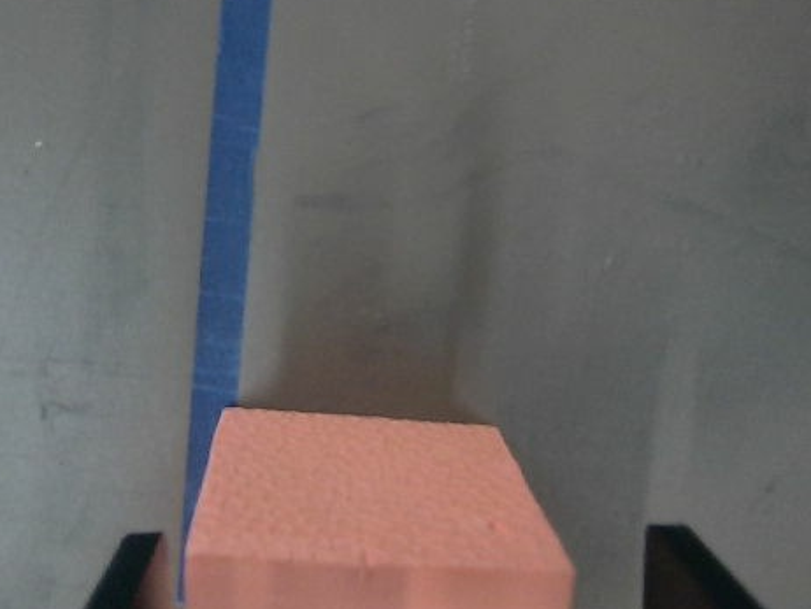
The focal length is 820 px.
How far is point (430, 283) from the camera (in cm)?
17.4
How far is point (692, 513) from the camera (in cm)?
18.4
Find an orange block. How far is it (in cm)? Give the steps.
Position in the image: (371, 534)
Edges: (188, 542), (559, 542)
Size in pixels = 559 - 188 = 371 px
Actual size ≈ 5.8 cm
Depth = focal length · actual size / size in pixels = 820 · 5.8 / 371 = 12.8 cm
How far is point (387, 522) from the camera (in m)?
0.131
